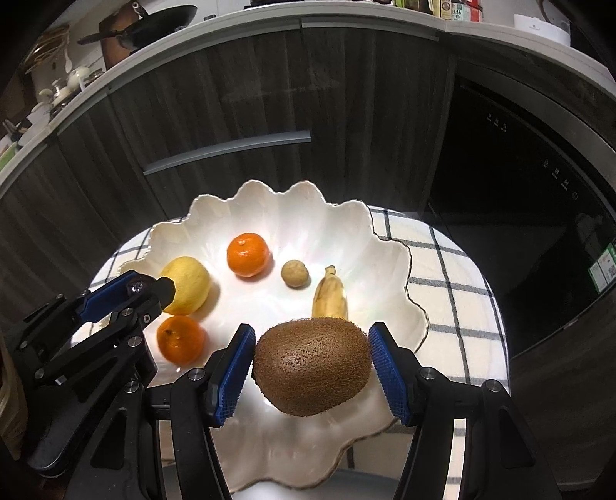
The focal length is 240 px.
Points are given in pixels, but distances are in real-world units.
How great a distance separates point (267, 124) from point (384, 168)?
38.8cm

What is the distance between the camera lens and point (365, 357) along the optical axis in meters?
0.105

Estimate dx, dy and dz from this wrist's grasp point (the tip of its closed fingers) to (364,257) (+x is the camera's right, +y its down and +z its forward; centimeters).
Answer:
(4.7, -4.3, 8.4)

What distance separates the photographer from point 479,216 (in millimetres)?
481

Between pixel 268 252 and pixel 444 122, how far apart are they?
0.657 meters

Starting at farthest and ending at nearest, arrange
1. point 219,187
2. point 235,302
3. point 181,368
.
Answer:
point 219,187, point 235,302, point 181,368

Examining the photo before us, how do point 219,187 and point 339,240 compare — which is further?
point 219,187

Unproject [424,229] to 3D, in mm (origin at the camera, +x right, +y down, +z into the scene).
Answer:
(149, -46, 285)

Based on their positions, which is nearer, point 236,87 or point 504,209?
point 504,209

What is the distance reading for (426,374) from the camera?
0.230 feet

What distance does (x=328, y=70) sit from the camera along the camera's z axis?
45.1 cm

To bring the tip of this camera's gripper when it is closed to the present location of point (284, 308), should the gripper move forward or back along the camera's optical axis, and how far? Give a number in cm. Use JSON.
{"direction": "forward", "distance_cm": 9.9}

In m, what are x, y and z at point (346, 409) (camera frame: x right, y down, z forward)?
(0.025, 0.106, 0.149)

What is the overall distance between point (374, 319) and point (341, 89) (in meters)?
0.590

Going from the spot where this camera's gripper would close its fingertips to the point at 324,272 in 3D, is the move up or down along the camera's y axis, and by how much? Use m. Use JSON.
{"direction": "up", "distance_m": 0.028}

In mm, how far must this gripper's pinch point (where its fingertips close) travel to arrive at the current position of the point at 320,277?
115

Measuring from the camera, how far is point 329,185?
29.79 inches

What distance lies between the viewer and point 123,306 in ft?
0.321

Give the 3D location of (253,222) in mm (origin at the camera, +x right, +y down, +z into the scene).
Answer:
(-67, -47, 262)

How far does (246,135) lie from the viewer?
59.8 centimetres

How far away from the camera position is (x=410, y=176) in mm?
724

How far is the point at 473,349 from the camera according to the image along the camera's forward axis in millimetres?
188

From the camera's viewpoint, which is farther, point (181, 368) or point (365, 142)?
point (365, 142)

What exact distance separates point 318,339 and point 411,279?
17.7cm

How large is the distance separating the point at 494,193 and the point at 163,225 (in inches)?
24.38

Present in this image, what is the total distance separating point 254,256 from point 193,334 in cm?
9.6

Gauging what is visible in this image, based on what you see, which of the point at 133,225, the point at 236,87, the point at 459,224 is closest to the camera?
the point at 236,87
